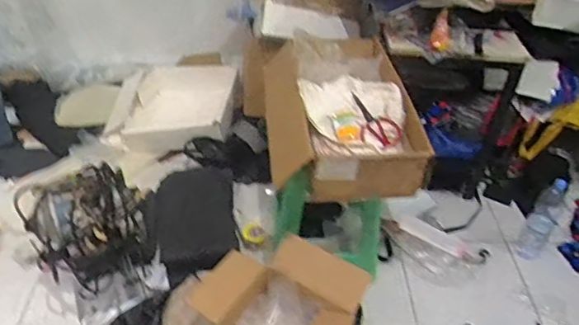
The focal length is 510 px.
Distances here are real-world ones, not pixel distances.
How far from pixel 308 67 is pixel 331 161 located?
503mm

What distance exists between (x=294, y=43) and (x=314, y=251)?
689 mm

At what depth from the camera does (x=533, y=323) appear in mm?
1617

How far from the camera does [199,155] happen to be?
200.3 centimetres

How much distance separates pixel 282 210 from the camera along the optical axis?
1.535 metres

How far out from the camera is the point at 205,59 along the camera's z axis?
231.2cm

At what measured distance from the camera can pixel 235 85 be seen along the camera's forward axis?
2262 millimetres

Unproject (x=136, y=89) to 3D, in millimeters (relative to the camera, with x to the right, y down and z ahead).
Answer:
(-674, -322, 2262)

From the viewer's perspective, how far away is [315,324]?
1304 mm

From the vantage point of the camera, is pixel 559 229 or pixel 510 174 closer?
pixel 559 229

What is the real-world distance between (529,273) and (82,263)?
1454mm

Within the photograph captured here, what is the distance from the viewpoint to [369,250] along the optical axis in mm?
1757

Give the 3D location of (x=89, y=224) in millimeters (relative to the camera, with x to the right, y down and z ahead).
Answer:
(-496, 155, 1275)

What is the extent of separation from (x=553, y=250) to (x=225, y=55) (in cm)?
152.0

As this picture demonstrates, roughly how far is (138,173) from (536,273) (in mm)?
1498

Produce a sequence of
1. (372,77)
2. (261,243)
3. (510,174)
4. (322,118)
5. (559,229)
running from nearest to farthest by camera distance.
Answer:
(322,118), (372,77), (261,243), (559,229), (510,174)

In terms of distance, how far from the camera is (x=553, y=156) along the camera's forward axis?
2120 mm

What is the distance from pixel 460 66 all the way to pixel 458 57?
0.205ft

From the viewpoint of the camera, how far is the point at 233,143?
202.5 cm

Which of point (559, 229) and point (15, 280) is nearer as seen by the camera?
point (15, 280)

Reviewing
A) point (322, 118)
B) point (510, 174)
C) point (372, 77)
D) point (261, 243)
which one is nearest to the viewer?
point (322, 118)

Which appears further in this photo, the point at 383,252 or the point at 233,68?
the point at 233,68

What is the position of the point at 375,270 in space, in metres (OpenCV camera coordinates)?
(0.289, 0.364, 1.723)
